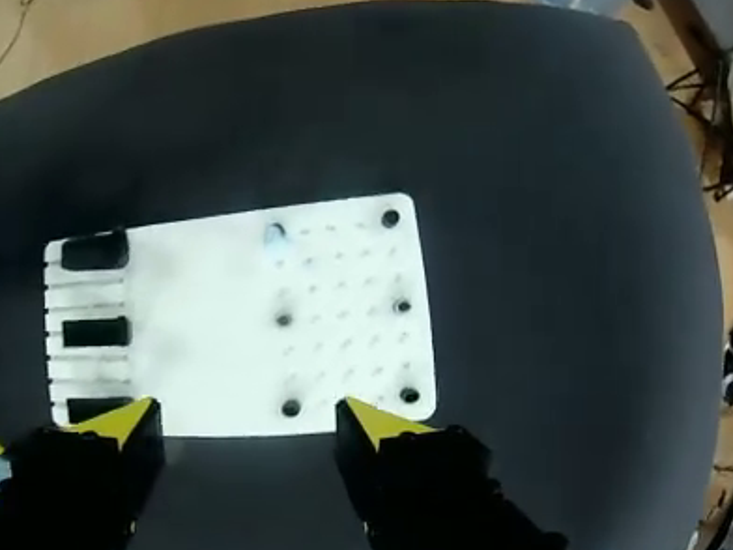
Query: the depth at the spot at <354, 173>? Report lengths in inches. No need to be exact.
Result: The spot at <354, 173> is at a depth of 11in.
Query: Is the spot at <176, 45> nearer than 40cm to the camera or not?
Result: yes
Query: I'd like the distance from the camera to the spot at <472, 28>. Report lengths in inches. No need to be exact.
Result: The z-distance from the camera to the spot at <472, 28> is 12in.
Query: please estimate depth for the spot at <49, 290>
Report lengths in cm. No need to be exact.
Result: The spot at <49, 290> is at a depth of 24cm.
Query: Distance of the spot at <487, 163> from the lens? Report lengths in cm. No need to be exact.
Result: The depth of the spot at <487, 163> is 30cm.
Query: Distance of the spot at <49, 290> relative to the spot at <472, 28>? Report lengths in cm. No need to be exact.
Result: The segment joining the spot at <472, 28> and the spot at <49, 290> has a length of 44cm.
